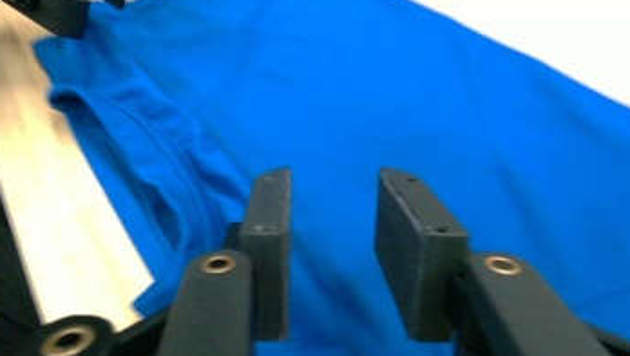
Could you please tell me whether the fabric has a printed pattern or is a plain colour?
Plain, with some folds
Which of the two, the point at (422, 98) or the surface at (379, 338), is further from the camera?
The more distant is the point at (422, 98).
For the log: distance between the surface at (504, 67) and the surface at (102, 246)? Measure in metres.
Close to 0.212 metres.
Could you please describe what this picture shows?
A dark two-fingered gripper is held open over a bright blue piece of fabric lying on a light wood-coloured surface.
